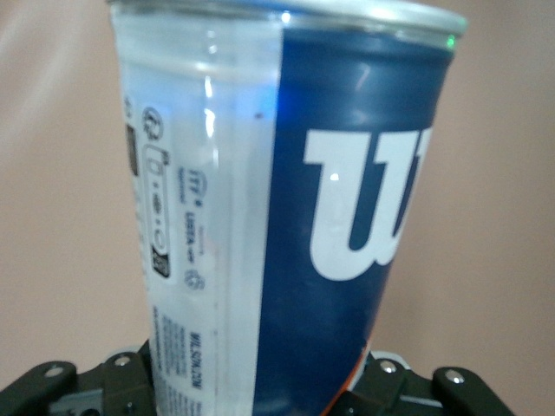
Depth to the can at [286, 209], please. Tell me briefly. Somewhere near 2.7in.
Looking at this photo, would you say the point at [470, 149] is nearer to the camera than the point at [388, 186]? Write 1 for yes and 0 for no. 0
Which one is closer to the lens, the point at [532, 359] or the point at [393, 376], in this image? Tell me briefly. The point at [393, 376] sits closer.
